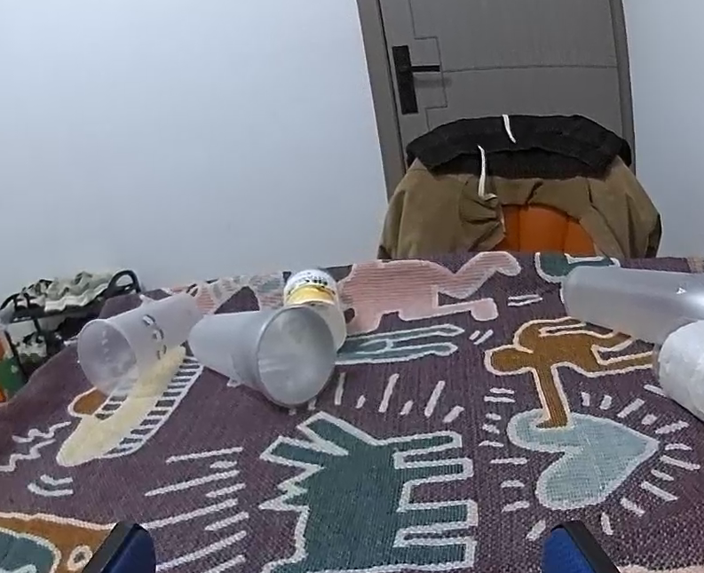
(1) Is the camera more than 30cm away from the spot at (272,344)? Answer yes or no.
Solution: Yes.
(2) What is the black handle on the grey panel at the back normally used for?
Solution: Opening and closing the door
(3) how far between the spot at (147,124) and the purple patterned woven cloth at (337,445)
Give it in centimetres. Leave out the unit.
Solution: 180.9
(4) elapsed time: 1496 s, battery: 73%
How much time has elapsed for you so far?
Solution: 1496 seconds have elapsed.
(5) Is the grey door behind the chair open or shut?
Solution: Shut
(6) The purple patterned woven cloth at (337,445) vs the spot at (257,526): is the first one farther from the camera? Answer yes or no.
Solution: Yes.
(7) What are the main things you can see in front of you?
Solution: Plastic cups, a bottle, a patterned cloth, a chair, a jacket and a door
